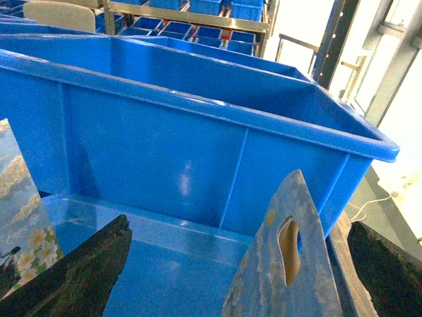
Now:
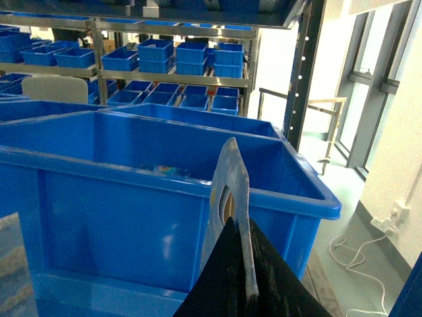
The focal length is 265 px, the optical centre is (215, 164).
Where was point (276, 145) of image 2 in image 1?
[308, 88]
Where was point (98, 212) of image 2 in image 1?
[128, 137]
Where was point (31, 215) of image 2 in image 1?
[55, 136]
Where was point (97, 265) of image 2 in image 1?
[124, 194]
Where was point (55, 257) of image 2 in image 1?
[80, 183]
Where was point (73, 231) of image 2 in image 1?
[100, 156]
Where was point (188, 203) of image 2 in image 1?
[229, 133]
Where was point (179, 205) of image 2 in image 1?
[218, 134]
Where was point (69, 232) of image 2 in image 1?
[95, 158]
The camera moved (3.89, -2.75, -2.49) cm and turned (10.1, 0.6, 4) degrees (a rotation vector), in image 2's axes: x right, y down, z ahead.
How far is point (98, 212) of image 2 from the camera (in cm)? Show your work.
Same point in image 1: (128, 137)
Lens distortion: small
Corrected for the turn = (128, 137) rotated by (-10.1, -0.6, -4) degrees = (125, 190)
Parallax in x = 125 - 98 = 27 px
Pixels from centre = 125 - 215 = -90 px
Depth = (focal length · move right - pixels from centre · move ahead) / parallax = (265 · 3.89 - (-90) · (-2.49)) / 27 = (1030.85 - 224.1) / 27 = 806.75 / 27 = 29.9 cm
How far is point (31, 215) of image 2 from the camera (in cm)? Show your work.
Same point in image 1: (55, 136)
Lens distortion: small
Corrected for the turn = (55, 136) rotated by (-10.1, -0.6, -4) degrees = (51, 194)
Parallax in y = 194 - 215 = -21 px
Pixels from centre = 194 - 164 = 30 px
Depth = (focal length · move down - pixels from centre · move ahead) / parallax = (265 · (-2.75) - 30 · (-2.49)) / (-21) = (-728.75 - (-74.7)) / (-21) = -654.05 / (-21) = 31.1 cm
